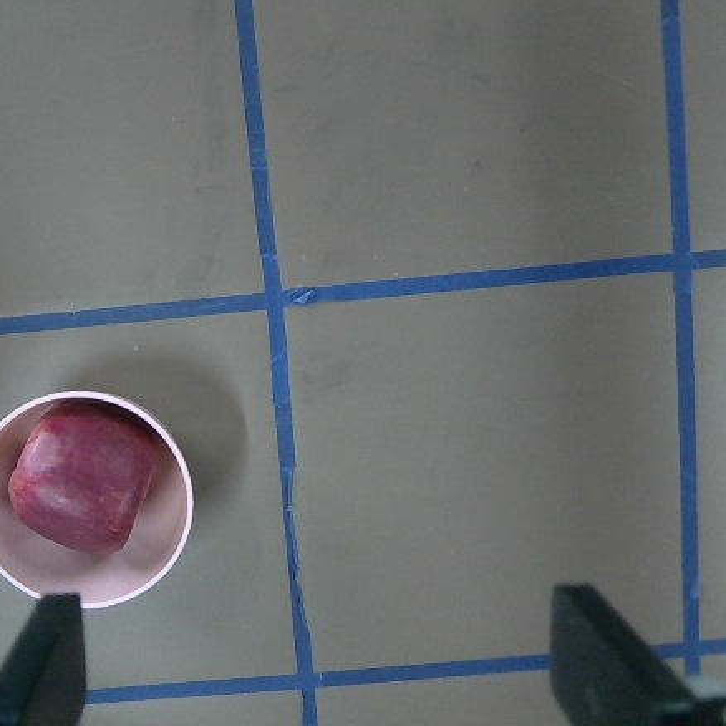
* **approach-axis distance from fingertips to the bowl at (37, 564):** 26.3 centimetres.
* **the apple at (88, 461) forward separation from fingertips along the gripper's pointing direction:** 24.8 centimetres.
* **lateral correction for the bowl at (37, 564):** 13.7 centimetres left.
